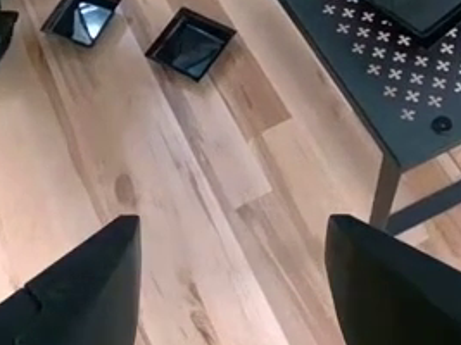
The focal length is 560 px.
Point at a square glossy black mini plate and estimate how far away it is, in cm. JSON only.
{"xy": [187, 47], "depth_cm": 51.2}
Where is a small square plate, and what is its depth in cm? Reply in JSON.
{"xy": [80, 18], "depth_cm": 55.2}
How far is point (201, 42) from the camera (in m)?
0.512
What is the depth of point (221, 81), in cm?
50.1
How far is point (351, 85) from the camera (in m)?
0.304
